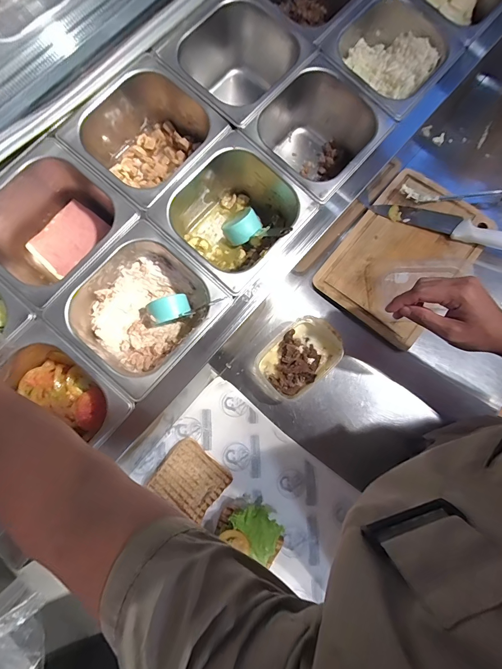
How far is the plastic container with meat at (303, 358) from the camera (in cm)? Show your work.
Edges: (263, 391), (332, 327)
Real span ≈ 15.2 cm
Apparent span = √((332 − 263)² + (391 − 327)²) = 94 px
Focal length ≈ 330 px
Depth = focal length × real span / apparent span = 330 × 15.2 / 94 = 53.4 cm
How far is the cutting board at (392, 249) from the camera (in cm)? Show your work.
Edges: (446, 189), (353, 314)
Real span ≈ 27.2 cm
Apparent span = √((446 − 353)² + (314 − 189)²) = 156 px
Depth = focal length × real span / apparent span = 330 × 27.2 / 156 = 57.5 cm
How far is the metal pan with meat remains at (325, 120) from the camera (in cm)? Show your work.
Edges: (357, 88), (281, 167)
Real span ≈ 16.6 cm
Apparent span = √((357 − 281)² + (167 − 88)²) = 110 px
Depth = focal length × real span / apparent span = 330 × 16.6 / 110 = 49.8 cm
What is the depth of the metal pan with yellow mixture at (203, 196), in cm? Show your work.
Edges: (191, 172), (280, 254)
Real span ≈ 17.3 cm
Apparent span = √((280 − 191)² + (254 − 172)²) = 121 px
Depth = focal length × real span / apparent span = 330 × 17.3 / 121 = 47.2 cm
